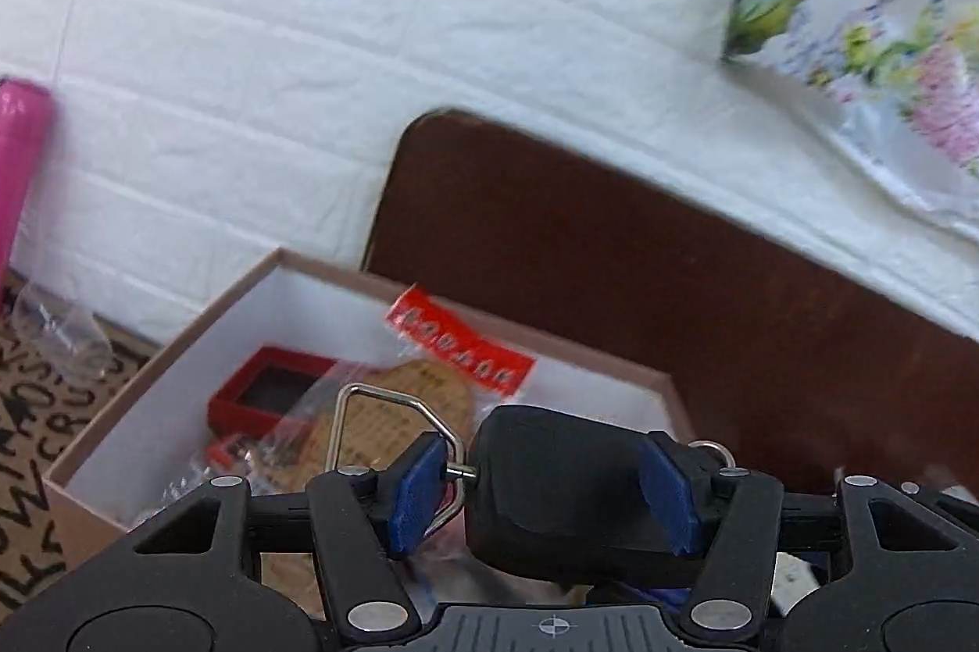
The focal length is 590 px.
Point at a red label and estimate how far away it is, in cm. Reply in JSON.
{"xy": [460, 351], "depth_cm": 37.8}
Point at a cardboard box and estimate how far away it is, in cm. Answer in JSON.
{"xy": [165, 360], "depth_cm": 23.9}
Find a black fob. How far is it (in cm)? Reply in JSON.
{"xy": [558, 496], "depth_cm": 13.8}
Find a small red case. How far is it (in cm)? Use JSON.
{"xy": [269, 394], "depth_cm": 36.6}
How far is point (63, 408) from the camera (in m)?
0.29
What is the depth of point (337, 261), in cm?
40.3
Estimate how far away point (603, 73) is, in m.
0.36
